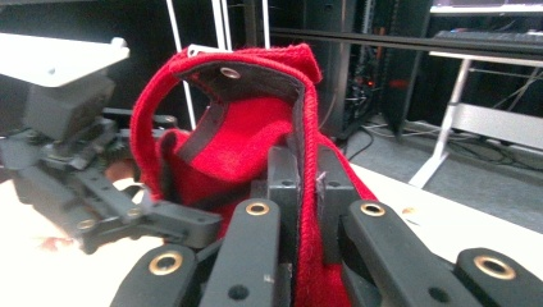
* **3D distance between the point at (215, 85) and the point at (375, 105) (feet):** 7
* **the point at (210, 41) / the point at (39, 115) distance (feet):** 5
* **distance camera to the point at (515, 15) (feet):** 4
* **real distance the point at (493, 195) to the point at (515, 15) (feet):** 3
* **camera range to the point at (210, 41) (feet):** 5
* **measured depth of the point at (493, 195) (feet):** 5
